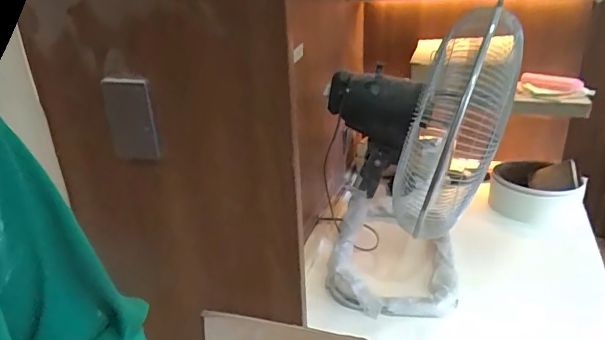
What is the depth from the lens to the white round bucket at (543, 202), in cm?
122.3
